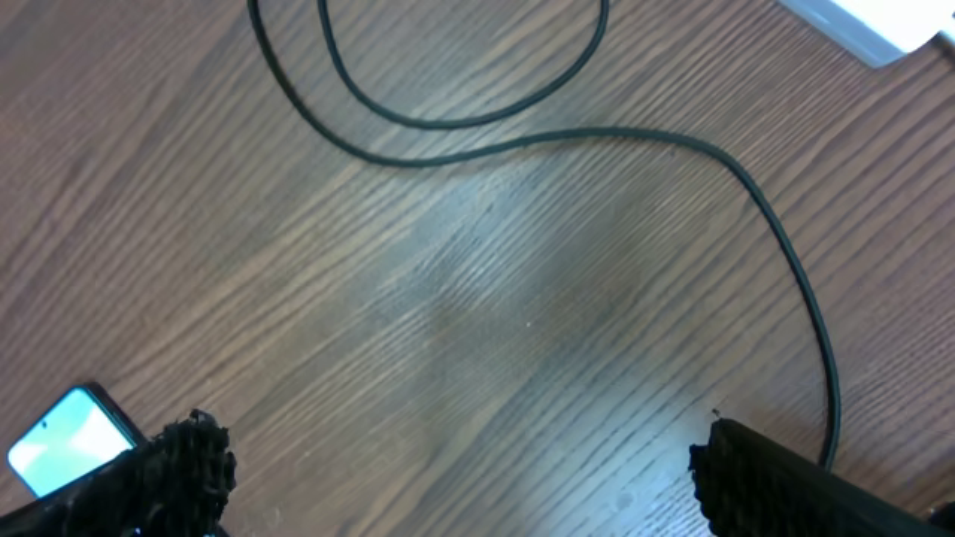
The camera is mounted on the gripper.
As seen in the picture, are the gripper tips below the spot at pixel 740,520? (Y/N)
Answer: N.
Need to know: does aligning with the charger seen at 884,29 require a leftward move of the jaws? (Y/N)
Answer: N.
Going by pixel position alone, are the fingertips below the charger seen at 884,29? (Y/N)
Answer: Y.
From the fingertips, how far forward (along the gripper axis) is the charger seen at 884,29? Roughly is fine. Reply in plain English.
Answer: In the pointing direction, the distance still to close between the jaws and the charger seen at 884,29 is 20 centimeters.
